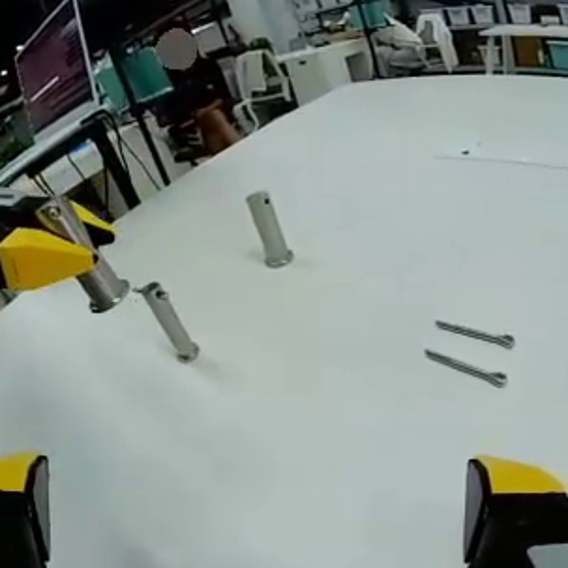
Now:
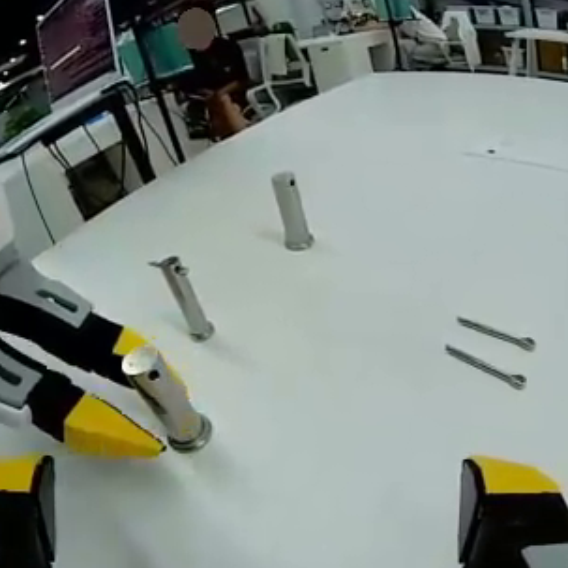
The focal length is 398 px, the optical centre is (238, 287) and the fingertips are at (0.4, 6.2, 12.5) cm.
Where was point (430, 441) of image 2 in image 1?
[414, 445]
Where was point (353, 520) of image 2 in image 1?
[344, 526]
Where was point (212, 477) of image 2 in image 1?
[208, 490]
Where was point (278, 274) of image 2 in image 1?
[259, 291]
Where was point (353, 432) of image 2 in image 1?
[339, 441]
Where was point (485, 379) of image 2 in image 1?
[465, 380]
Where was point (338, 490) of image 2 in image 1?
[328, 498]
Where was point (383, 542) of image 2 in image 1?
[375, 547]
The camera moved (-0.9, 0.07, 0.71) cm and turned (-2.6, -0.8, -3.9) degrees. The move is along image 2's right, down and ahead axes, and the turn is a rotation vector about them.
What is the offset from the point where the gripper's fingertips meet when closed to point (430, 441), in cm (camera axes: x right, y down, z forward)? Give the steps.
Same point in image 1: (414, 445)
Lens distortion: too large to triangulate
Depth by eye: about 16.5 cm
Right of the camera: about 9.2 cm
Down from the camera: about 7.4 cm
Offset = (right, down, depth) - fingertips = (9.2, 7.4, 16.5) - (0.4, 6.2, 12.5) = (8.8, 1.2, 4.0) cm
Is that point where the fingertips would close? no
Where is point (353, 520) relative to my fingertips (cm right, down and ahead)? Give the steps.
Same point in image 1: (344, 526)
Lens distortion: too large to triangulate
Depth by eye: about 14.8 cm
Right of the camera: about 5.0 cm
Down from the camera: about 10.2 cm
Offset = (right, down, depth) - fingertips = (5.0, 10.2, 14.8) - (0.4, 6.2, 12.5) = (4.6, 4.0, 2.3) cm
Is that point where the fingertips would close? no
